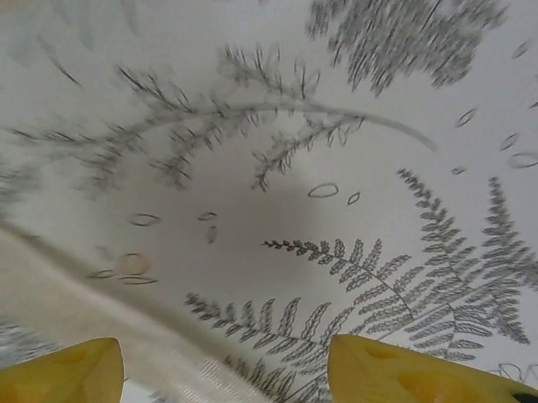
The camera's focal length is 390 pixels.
Question: Before grasping the limp cream ribbon at (x=29, y=277), what lateral and vertical alignment move is needed in inches? Roughly is fine. Return JSON. Count right and down as positive.
Answer: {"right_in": -2, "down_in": 0}

Question: fingertips to the limp cream ribbon at (x=29, y=277), forward component along the gripper's pointing direction only in inches? Roughly is fine. Return JSON.
Answer: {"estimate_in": 1}

